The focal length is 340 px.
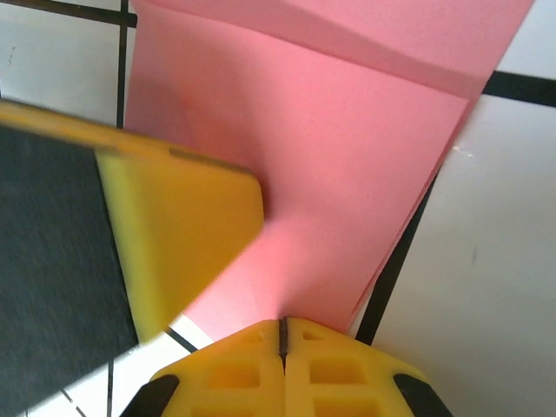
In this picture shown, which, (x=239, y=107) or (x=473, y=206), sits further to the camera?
(x=239, y=107)

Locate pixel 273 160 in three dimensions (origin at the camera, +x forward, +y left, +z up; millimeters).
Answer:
(85, 1, 13)

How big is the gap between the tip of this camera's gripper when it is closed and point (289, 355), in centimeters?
2.4

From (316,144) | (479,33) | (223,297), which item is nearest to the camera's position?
(479,33)

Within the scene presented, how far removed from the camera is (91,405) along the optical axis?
18.0 centimetres

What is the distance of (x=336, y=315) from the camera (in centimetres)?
8.4

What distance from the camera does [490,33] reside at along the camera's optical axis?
2.22 inches

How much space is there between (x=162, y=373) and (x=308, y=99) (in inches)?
2.53

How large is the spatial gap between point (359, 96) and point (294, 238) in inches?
1.44

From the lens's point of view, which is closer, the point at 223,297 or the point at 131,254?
the point at 131,254

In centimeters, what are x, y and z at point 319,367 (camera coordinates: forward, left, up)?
(7.1, -0.9, -3.2)

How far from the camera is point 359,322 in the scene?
81 mm

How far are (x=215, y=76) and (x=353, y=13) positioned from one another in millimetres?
39

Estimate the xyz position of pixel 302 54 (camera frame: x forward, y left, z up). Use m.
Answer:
(0.075, -0.006, 0.035)

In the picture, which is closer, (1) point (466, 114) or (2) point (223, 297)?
(1) point (466, 114)

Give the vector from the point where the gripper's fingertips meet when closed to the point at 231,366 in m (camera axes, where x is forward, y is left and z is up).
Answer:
(-0.022, 0.012, 0.002)

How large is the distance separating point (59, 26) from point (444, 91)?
137 millimetres

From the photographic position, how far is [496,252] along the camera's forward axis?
0.205 feet

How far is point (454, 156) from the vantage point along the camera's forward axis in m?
0.06

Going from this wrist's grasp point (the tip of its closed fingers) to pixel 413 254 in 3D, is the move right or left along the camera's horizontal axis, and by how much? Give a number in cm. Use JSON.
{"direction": "right", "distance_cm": 2.6}

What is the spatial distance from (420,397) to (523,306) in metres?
0.03

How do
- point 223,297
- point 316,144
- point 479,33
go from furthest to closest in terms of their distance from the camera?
point 223,297 → point 316,144 → point 479,33

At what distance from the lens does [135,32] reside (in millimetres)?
104

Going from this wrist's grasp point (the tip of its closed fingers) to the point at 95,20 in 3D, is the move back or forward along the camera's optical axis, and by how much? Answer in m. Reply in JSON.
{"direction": "forward", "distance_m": 0.021}

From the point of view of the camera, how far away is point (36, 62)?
0.464ft

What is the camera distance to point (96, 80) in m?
0.12
